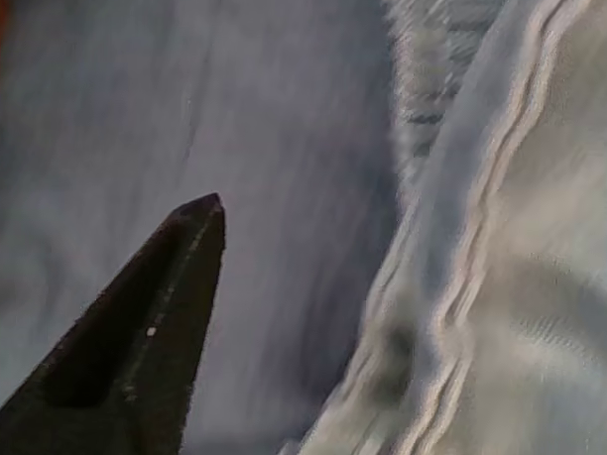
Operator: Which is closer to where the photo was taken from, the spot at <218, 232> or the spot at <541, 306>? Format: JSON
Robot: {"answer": "spot at <218, 232>"}
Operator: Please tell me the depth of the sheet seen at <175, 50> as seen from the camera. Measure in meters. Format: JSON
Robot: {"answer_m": 0.178}
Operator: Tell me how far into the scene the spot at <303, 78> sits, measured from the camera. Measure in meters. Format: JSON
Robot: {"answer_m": 0.178}
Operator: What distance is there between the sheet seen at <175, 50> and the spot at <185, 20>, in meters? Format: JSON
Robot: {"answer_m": 0.008}
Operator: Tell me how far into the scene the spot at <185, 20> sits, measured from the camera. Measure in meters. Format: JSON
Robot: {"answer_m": 0.176}
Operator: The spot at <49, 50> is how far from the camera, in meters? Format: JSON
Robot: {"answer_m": 0.178}
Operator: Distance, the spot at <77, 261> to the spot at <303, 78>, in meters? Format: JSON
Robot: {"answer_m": 0.085}
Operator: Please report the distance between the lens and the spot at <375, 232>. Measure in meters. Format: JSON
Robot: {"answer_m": 0.190}
